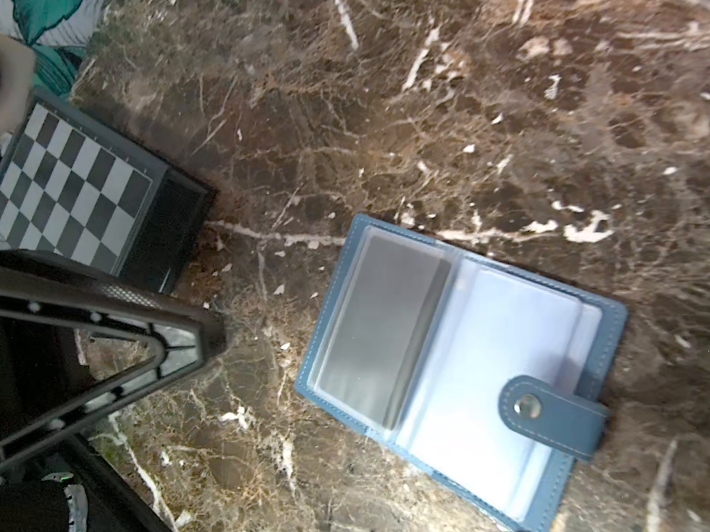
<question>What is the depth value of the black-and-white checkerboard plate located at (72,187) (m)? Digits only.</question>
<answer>0.410</answer>
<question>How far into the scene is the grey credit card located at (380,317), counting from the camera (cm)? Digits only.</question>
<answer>23.9</answer>
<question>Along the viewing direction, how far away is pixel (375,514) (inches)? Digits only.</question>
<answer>8.8</answer>
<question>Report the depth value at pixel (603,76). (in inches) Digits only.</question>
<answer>8.1</answer>
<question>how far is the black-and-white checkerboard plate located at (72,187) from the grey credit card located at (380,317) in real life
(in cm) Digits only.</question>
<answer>30.0</answer>
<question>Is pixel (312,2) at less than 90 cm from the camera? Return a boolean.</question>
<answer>true</answer>
